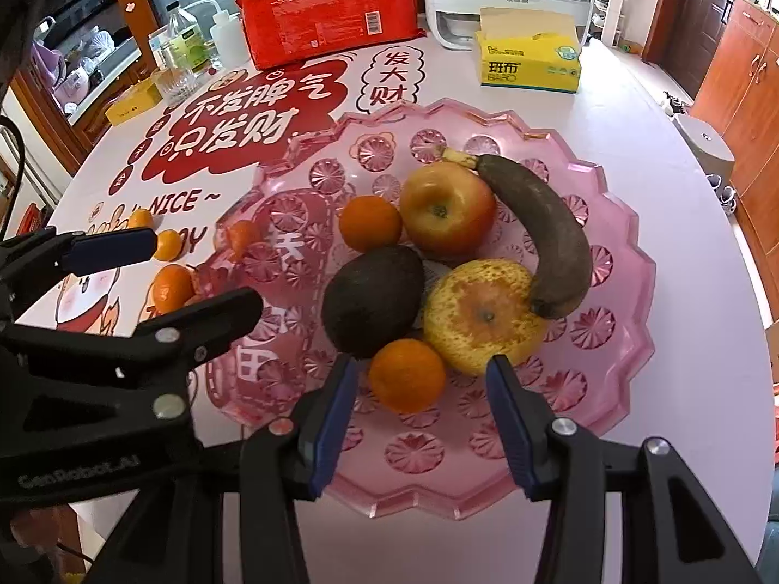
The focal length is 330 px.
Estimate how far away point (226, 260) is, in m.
0.185
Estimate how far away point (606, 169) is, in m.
0.291
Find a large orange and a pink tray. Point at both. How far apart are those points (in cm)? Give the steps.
Large orange: pixel (406, 373), depth ≈ 15.8 cm
Pink tray: pixel (439, 460), depth ≈ 14.1 cm
Offset in the image plane ≈ 4.3 cm
Depth offset = 15.8 - 14.1 = 1.7 cm
Total distance = √(offset in the image plane² + depth offset²) = √(4.3² + 1.7²) = 4.6 cm
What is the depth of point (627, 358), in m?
0.144
